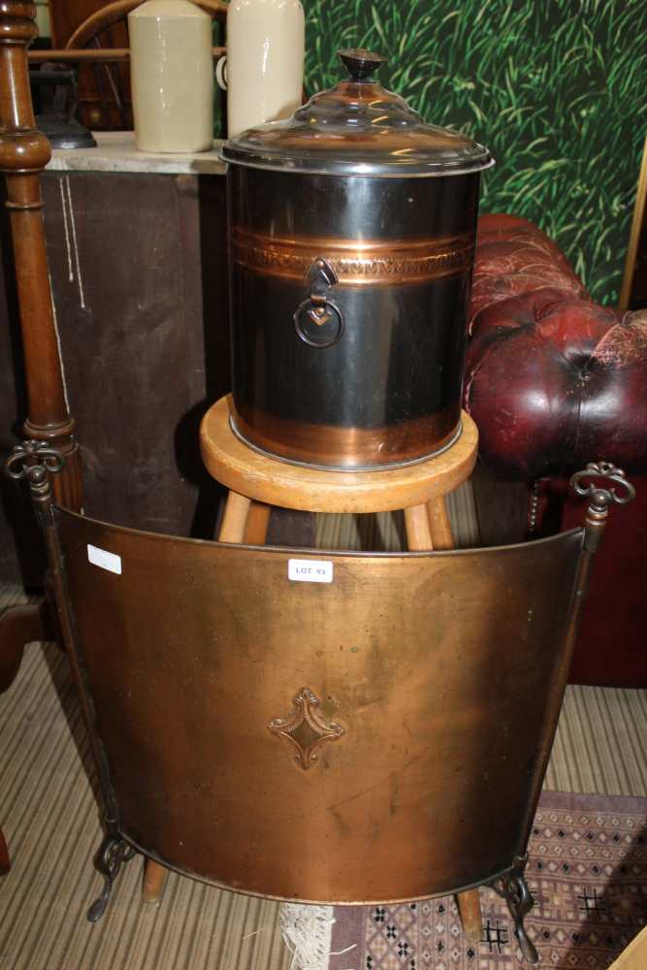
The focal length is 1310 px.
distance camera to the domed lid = 1.45 metres.
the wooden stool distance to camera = 1.50 metres.
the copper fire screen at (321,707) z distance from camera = 1.50 metres.
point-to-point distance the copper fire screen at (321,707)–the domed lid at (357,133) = 0.65 metres.
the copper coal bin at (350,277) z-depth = 1.43 metres.
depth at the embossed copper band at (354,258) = 1.43 metres.
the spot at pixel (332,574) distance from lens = 1.43 metres.
